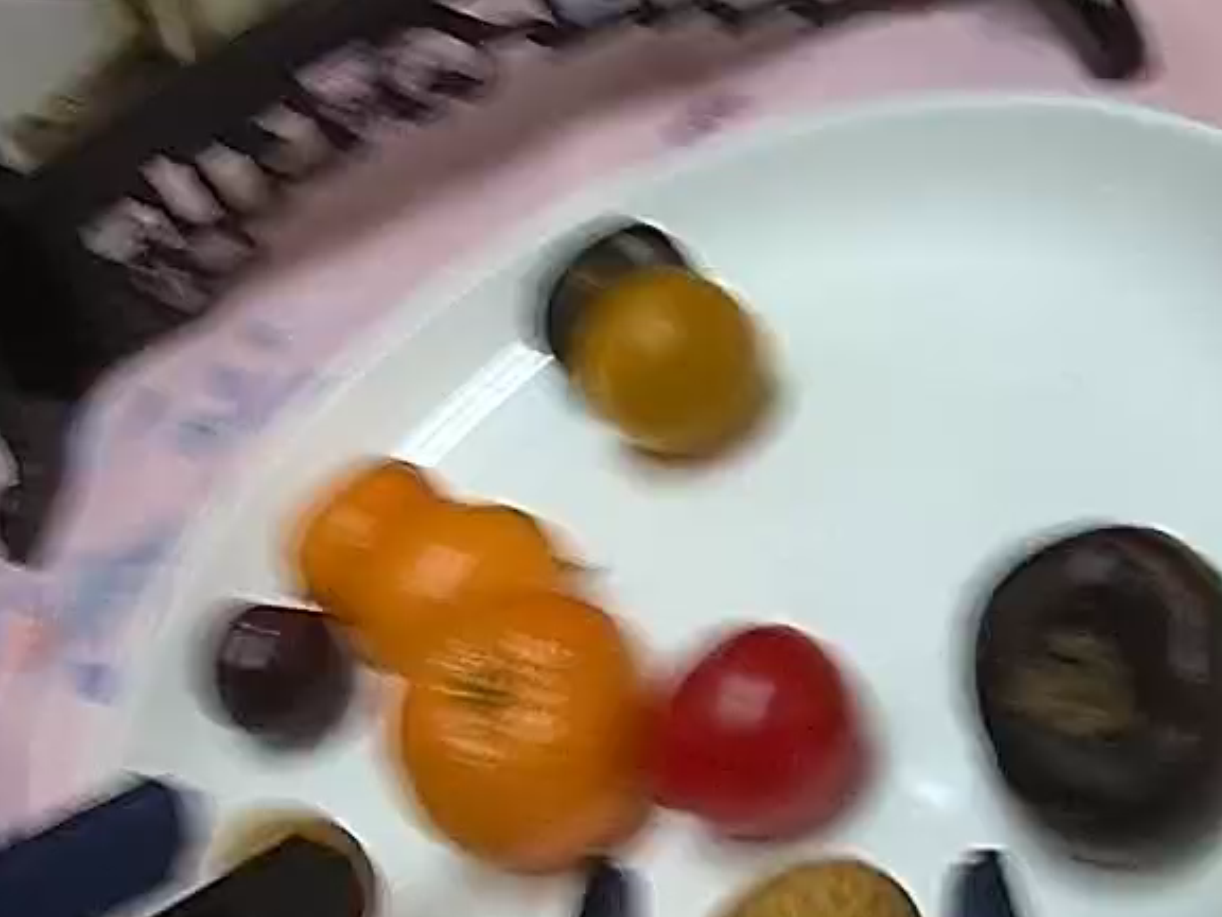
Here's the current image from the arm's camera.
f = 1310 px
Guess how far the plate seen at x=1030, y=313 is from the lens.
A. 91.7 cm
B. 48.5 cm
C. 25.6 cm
C
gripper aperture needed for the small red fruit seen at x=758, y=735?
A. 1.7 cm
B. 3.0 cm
B
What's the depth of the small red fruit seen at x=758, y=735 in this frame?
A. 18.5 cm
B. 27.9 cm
A
